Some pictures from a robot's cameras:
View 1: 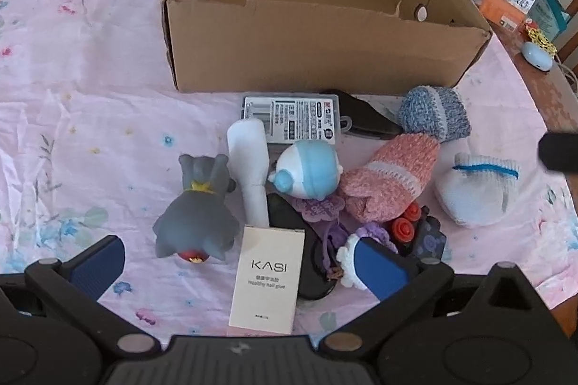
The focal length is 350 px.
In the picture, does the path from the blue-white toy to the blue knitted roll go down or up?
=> Up.
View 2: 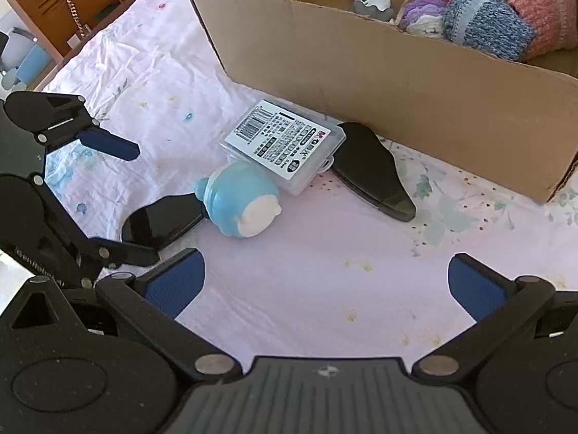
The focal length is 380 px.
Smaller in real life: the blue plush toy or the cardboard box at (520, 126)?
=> The blue plush toy.
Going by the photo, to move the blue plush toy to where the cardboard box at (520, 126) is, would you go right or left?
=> Right.
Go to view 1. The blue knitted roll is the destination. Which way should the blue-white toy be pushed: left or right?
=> Right.
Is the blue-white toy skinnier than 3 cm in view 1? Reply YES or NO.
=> NO.
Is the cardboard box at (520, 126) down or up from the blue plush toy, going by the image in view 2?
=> Up.
